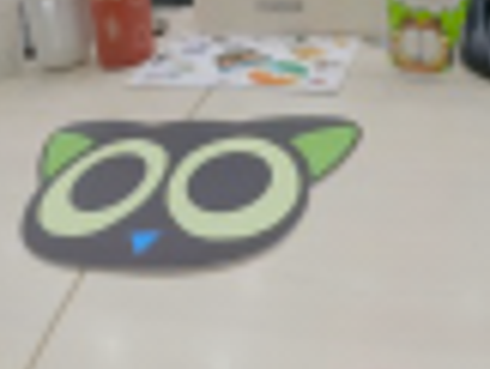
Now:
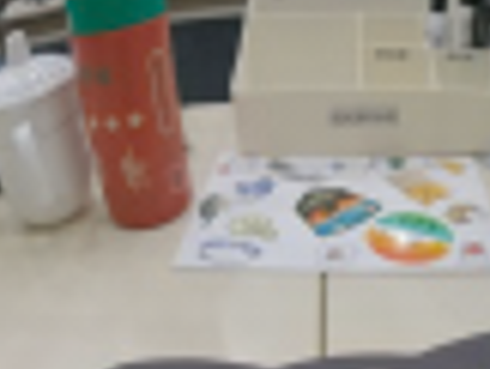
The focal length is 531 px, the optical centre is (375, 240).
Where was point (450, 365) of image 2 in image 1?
[255, 127]
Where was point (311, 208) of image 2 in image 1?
[224, 57]
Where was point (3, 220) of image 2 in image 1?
[31, 70]
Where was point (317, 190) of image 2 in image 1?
[234, 49]
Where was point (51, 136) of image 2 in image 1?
[66, 8]
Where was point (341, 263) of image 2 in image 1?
[225, 83]
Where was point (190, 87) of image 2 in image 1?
hidden
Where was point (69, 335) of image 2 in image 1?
[50, 115]
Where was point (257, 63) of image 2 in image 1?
out of view
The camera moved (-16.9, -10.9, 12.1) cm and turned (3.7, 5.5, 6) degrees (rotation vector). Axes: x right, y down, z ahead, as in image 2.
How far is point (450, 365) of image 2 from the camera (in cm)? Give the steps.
In image 1: (255, 127)
Lens distortion: small
Corrected for the turn = (255, 127) rotated by (-3.7, -5.5, -6) degrees = (192, 176)
Disparity in x = 192 - 450 = -258 px
Pixels from centre = 192 - 375 = -183 px
Depth = (focal length * move right - pixels from centre * move ahead) / disparity = (531 * (-16.9) - (-183) * 12.1) / (-258) = (-8973.9 - (-2214.3)) / (-258) = -6759.6 / (-258) = 26.2 cm
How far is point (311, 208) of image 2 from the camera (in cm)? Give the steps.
In image 1: (224, 57)
Lens distortion: too large to triangulate
Depth ~ 36.6 cm
